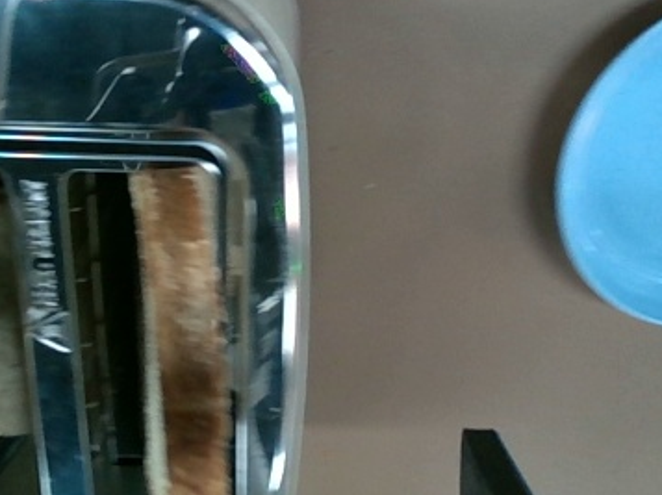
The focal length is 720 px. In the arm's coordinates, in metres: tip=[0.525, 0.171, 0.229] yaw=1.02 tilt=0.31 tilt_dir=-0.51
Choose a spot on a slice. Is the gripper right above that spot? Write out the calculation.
Slice: pixel (188, 405)
Going straight down, the gripper lands at: (261, 304)
Error right in the picture ~ -0.020 m
Error up in the picture ~ -0.013 m
Picture right, in the arm's axes = (cos(yaw), sin(yaw)) = (cos(1.02), sin(1.02)) = (0.523, 0.852)
Picture up, in the arm's axes = (-sin(yaw), cos(yaw)) = (-0.852, 0.523)
Move = error right * picture right + error up * picture up = -0.020 * (0.523, 0.852) + (-0.013) * (-0.852, 0.523) = (0.001, -0.024) m
Goal = tip + move = (0.525, 0.171) + (0.001, -0.024) = (0.526, 0.147) m
Length of the move = sqrt(0.001**2 + (-0.024)**2) = 0.024 m
Lined up (within 0.02 m)? 0.024 >= 0.02, so no
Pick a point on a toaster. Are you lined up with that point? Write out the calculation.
Toaster: pixel (60, 58)
Going straight down, the gripper lands at: (261, 304)
Error right in the picture ~ -0.049 m
Error up in the picture ~ 0.078 m
Picture right, in the arm's axes = (cos(yaw), sin(yaw)) = (cos(1.02), sin(1.02)) = (0.523, 0.852)
Picture up, in the arm's axes = (-sin(yaw), cos(yaw)) = (-0.852, 0.523)
Move = error right * picture right + error up * picture up = -0.049 * (0.523, 0.852) + 0.078 * (-0.852, 0.523) = (-0.092, -0.001) m
Goal = tip + move = (0.525, 0.171) + (-0.092, -0.001) = (0.433, 0.170) m
Length of the move = sqrt((-0.092)**2 + (-0.001)**2) = 0.092 m
Lined up (within 0.02 m)? 0.092 >= 0.02, so no
